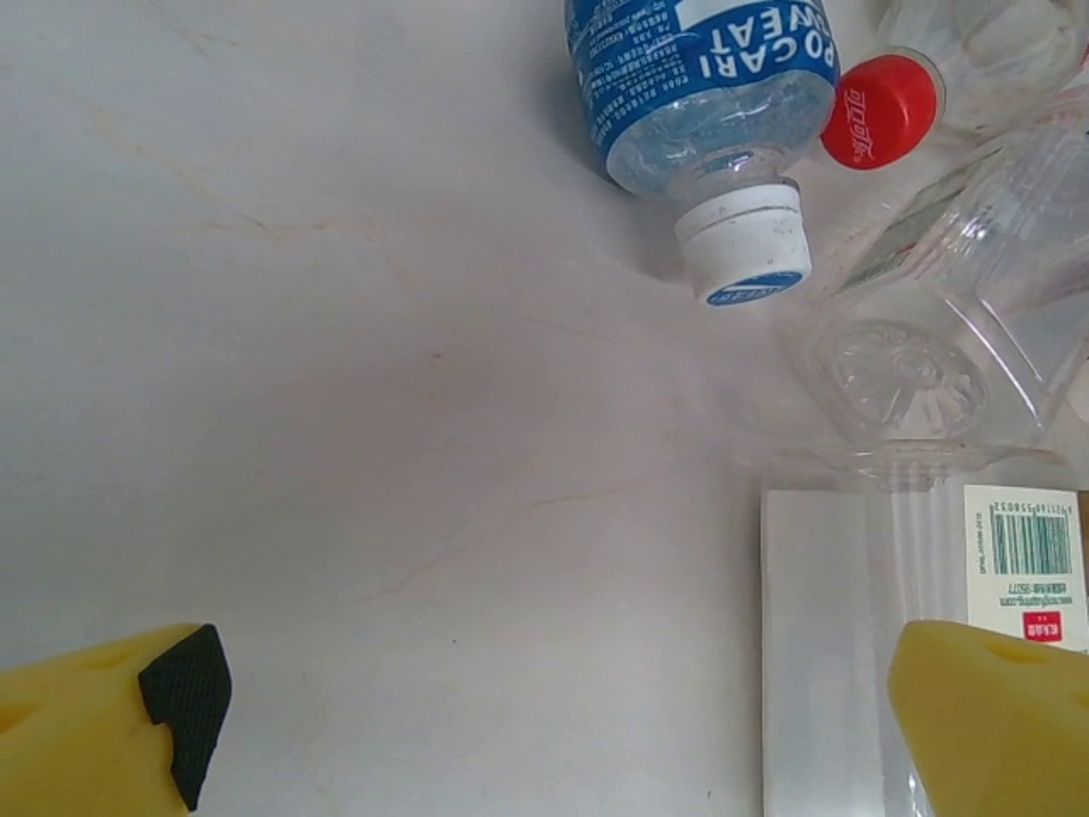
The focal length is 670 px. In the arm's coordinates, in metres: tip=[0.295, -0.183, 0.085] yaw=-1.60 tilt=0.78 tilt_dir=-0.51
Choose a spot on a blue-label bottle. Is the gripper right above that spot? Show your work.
Blue-label bottle: pixel (689, 77)
Spot straight below the gripper: (434, 621)
Error right in the picture ≈ 0.045 m
Error up in the picture ≈ 0.123 m
Picture right, in the arm's axes = (cos(yaw), sin(yaw)) = (cos(-1.60), sin(-1.60)) = (-0.029, -1.000)
Picture up, in the arm's axes = (-sin(yaw), cos(yaw)) = (1.000, -0.029)
Move = error right × picture right + error up × picture up = 0.045 × (-0.029, -1.000) + 0.123 × (1.000, -0.029) = (0.122, -0.049) m
Goal = tip + move = (0.295, -0.183) + (0.122, -0.049) = (0.417, -0.232) m
Length of the move = √(0.122² + (-0.049)²) = 0.131 m
Lined up (within 0.02 m)? 0.131 ≥ 0.02, so no
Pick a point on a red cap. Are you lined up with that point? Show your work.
Red cap: pixel (880, 111)
Spot straight below the gripper: (434, 621)
Error right in the picture ≈ 0.116 m
Error up in the picture ≈ 0.138 m
Picture right, in the arm's axes = (cos(yaw), sin(yaw)) = (cos(-1.60), sin(-1.60)) = (-0.029, -1.000)
Picture up, in the arm's axes = (-sin(yaw), cos(yaw)) = (1.000, -0.029)
Move = error right × picture right + error up × picture up = 0.116 × (-0.029, -1.000) + 0.138 × (1.000, -0.029) = (0.135, -0.120) m
Goal = tip + move = (0.295, -0.183) + (0.135, -0.120) = (0.430, -0.303) m
Length of the move = √(0.135² + (-0.120)²) = 0.181 m
Lined up (within 0.02 m)? 0.181 ≥ 0.02, so no
